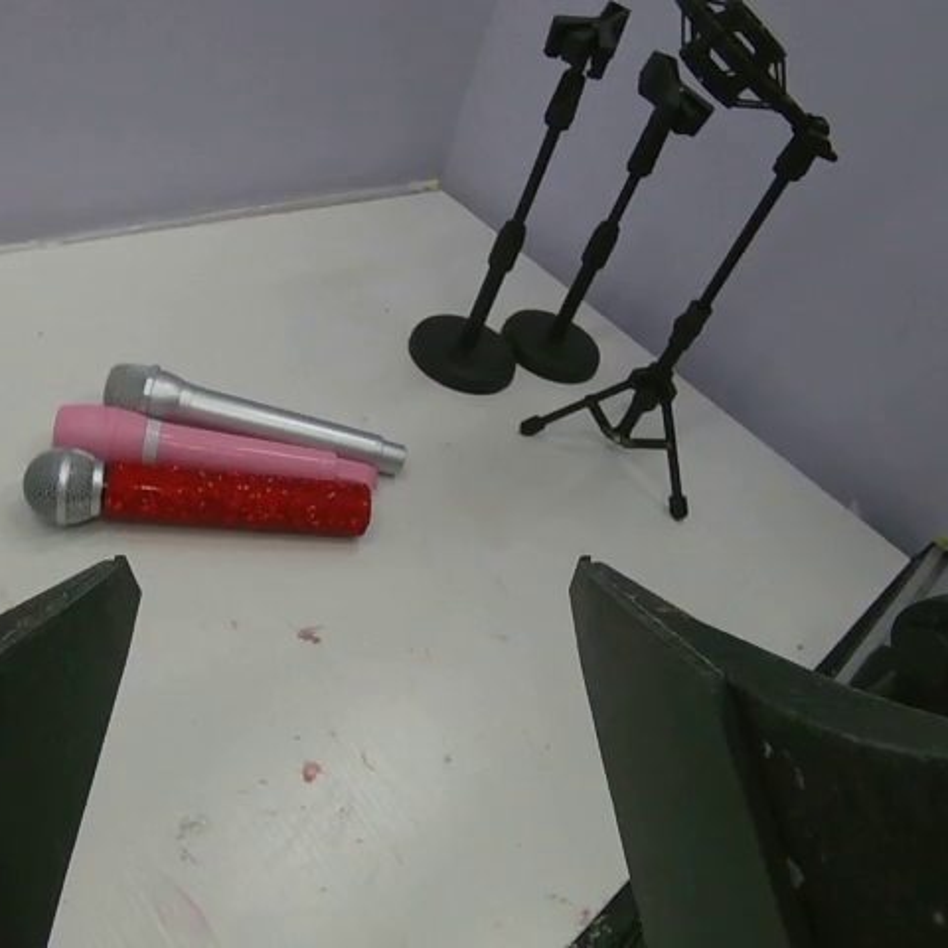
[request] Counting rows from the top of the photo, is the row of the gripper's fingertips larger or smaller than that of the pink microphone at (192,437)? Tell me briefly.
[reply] The row number is larger for the gripper's fingertips.
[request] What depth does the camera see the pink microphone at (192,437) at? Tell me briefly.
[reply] Estimated at 56cm.
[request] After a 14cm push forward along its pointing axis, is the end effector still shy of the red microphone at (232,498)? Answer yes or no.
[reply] Yes.
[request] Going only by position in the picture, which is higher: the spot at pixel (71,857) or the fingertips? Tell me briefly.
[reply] The fingertips are higher in the picture.
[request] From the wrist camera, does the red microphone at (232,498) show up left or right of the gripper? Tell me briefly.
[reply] The red microphone at (232,498)? left.
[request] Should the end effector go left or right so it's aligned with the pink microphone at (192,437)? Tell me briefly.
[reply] Confirmed: left.
